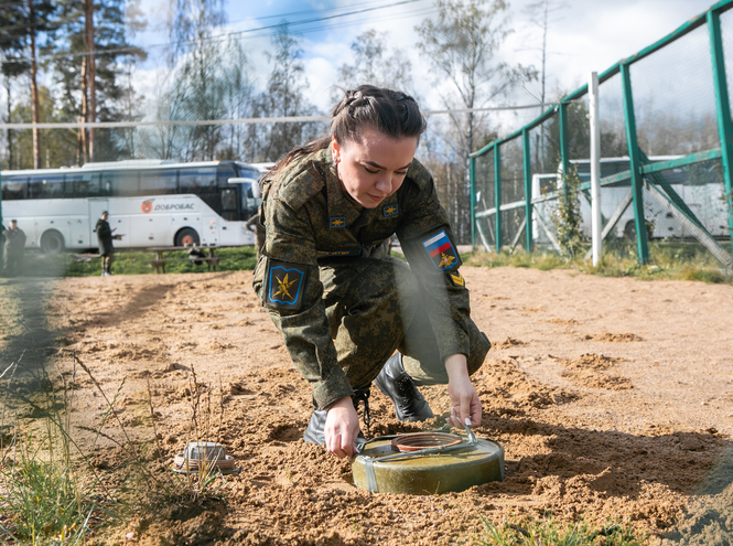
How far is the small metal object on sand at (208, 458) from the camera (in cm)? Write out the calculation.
Edges: (173, 459), (234, 459)
Actual span ≈ 16.1 cm
Apparent span = 234 - 173 = 61 px
Focal length ≈ 590 px
Depth = focal length * actual span / apparent span = 590 * 16.1 / 61 = 155.7 cm
